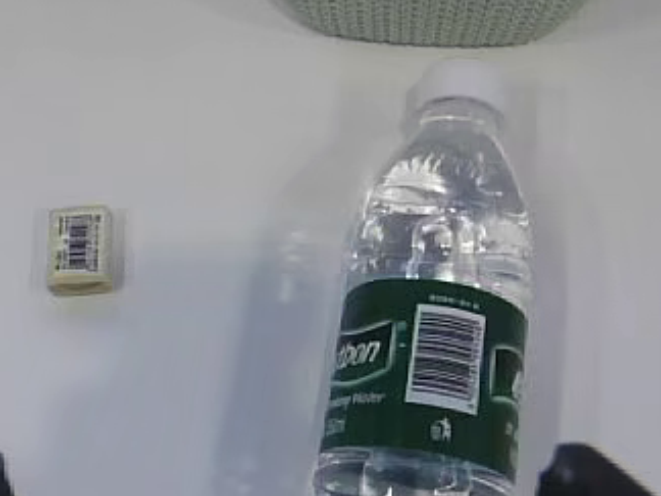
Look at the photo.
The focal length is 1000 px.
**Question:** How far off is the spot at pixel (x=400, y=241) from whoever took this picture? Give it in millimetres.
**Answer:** about 320 mm

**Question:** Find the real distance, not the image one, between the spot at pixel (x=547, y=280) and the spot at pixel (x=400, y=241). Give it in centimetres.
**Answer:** about 7.5 cm

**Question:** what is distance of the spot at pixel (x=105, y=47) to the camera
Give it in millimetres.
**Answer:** about 418 mm

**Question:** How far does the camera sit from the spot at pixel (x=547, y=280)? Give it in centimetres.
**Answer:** about 36.8 cm

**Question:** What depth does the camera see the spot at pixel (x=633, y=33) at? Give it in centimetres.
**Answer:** about 41.4 cm

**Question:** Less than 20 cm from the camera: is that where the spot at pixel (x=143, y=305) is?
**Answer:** no

